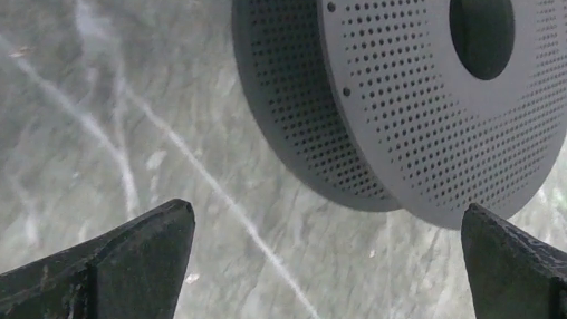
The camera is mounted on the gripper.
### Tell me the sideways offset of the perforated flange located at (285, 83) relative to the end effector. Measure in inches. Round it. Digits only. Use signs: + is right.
-1

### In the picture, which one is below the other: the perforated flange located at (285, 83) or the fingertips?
the fingertips

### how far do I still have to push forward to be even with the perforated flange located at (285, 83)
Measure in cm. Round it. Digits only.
9

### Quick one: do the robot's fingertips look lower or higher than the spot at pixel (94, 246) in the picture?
higher

